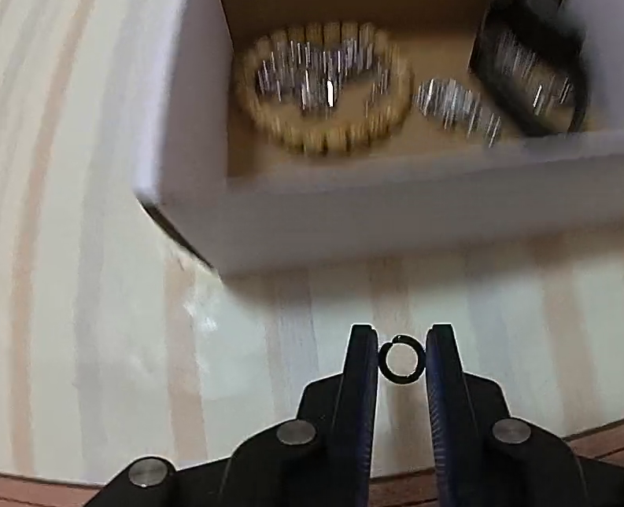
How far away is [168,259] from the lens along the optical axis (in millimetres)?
193

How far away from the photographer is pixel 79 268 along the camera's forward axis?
197 mm

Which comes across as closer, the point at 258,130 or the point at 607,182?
the point at 607,182

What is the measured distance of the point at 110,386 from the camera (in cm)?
17.8

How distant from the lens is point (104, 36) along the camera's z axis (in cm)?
24.4

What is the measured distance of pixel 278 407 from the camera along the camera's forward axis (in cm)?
16.9

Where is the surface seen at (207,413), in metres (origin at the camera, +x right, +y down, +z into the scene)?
(-0.040, 0.059, 0.172)

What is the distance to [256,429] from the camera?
168 millimetres

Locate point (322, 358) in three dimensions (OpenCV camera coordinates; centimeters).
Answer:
(0.3, 3.8, 17.4)

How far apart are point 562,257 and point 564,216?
23 mm

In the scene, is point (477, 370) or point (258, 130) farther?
point (258, 130)

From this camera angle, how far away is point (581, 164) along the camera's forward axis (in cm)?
12.1

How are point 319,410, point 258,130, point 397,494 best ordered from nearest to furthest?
point 319,410 < point 397,494 < point 258,130

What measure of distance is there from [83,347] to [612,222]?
0.749ft

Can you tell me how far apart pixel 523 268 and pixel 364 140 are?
83 mm

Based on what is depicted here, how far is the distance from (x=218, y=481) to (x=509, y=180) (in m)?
0.11

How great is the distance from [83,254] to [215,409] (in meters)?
0.09

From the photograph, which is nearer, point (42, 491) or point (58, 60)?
point (42, 491)

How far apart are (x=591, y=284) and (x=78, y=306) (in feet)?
0.70

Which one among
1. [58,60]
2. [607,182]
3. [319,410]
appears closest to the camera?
[319,410]

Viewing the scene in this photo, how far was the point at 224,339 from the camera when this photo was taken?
180 mm

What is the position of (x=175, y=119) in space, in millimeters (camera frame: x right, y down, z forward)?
(-43, -40, 140)

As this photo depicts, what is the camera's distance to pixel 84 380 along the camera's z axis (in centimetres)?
18.0
